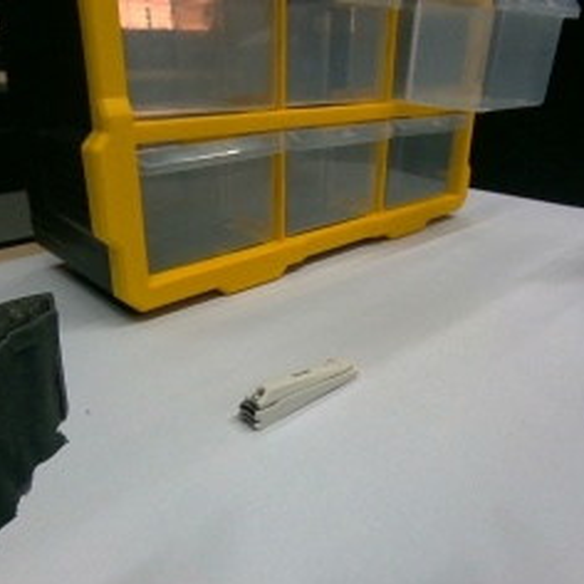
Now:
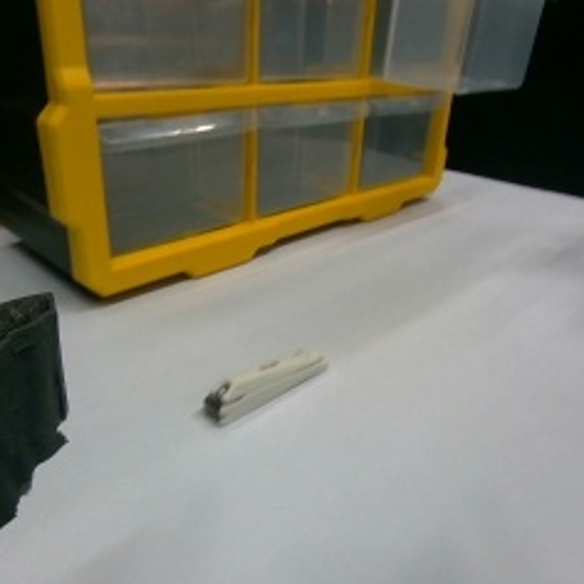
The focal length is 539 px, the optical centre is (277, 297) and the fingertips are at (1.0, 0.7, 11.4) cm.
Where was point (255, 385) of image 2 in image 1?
[288, 391]
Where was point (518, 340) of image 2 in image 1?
[545, 348]
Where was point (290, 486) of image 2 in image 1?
[323, 486]
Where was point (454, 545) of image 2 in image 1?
[473, 551]
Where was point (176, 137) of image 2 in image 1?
[210, 160]
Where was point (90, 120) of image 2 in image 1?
[130, 145]
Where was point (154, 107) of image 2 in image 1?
[189, 133]
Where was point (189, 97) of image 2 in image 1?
[221, 123]
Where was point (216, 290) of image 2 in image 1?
[248, 305]
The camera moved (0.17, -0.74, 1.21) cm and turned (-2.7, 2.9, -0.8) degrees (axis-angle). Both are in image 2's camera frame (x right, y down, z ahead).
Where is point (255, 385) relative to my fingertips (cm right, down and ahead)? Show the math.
In image 1: (288, 391)
Lens distortion: small
With the camera's turn undone = (288, 391) rotated by (2.7, -2.9, 0.8) degrees = (260, 365)
Shift in y = 365 - 385 = -20 px
Pixels from centre = 365 - 297 = 68 px
Depth = (focal length * move down - pixels from centre * move ahead) / shift = (539 * (-0.74) - 68 * 1.21) / (-20) = (-398.86 - 82.28) / (-20) = -481.14 / (-20) = 24.1 cm
Right of the camera = (x - centre x) * depth / focal length = (255 - 277) * 24.1 / 539 = -1.0 cm
Down from the camera = (y - centre y) * depth / focal length = (385 - 297) * 24.1 / 539 = 3.9 cm
Offset = (right, down, depth) - fingertips = (-1.0, 3.9, 24.1) - (1.0, 0.7, 11.4) = (-2.0, 3.2, 12.7) cm
Between the fingers? no
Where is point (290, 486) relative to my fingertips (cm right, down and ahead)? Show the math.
In image 1: (323, 486)
Lens distortion: small
With the camera's turn undone = (323, 486) rotated by (2.7, -2.9, 0.8) degrees = (293, 458)
Shift in y = 458 - 486 = -28 px
Pixels from centre = 458 - 297 = 161 px
Depth = (focal length * move down - pixels from centre * move ahead) / shift = (539 * (-0.74) - 161 * 1.21) / (-28) = (-398.86 - 194.81) / (-28) = -593.67 / (-28) = 21.2 cm
Right of the camera = (x - centre x) * depth / focal length = (290 - 277) * 21.2 / 539 = 0.5 cm
Down from the camera = (y - centre y) * depth / focal length = (486 - 297) * 21.2 / 539 = 7.4 cm
Offset = (right, down, depth) - fingertips = (0.5, 7.4, 21.2) - (1.0, 0.7, 11.4) = (-0.5, 6.7, 9.8) cm
Between the fingers? no
